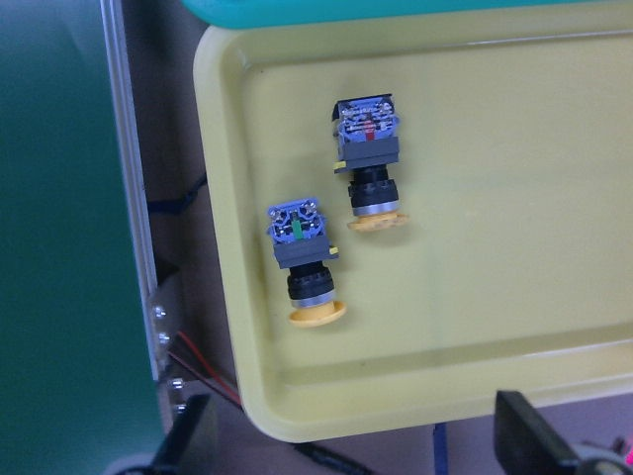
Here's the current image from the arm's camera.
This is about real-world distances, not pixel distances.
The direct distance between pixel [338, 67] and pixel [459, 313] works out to 18.0 centimetres.
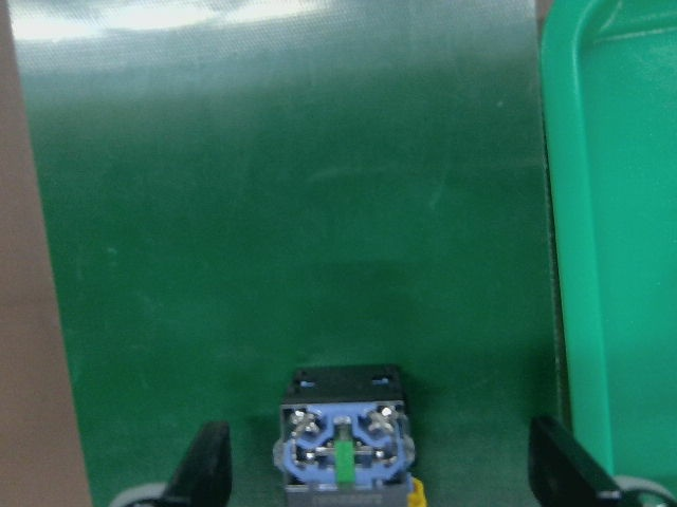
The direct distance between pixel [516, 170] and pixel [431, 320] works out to 5.0 centimetres.
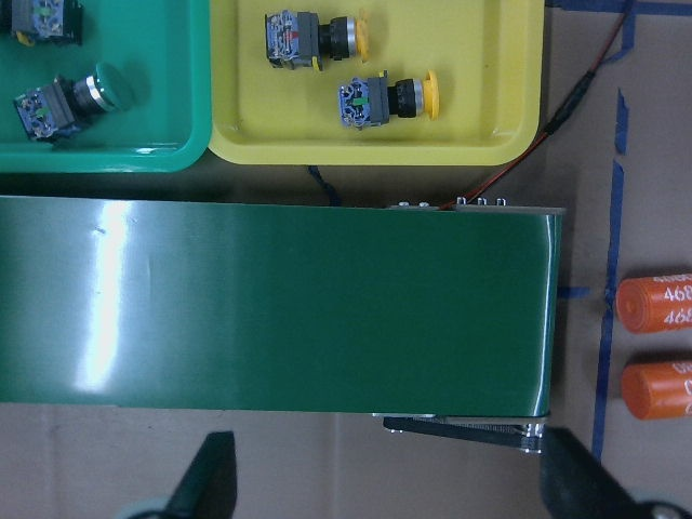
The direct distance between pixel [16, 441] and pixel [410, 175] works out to 41.1 centimetres.
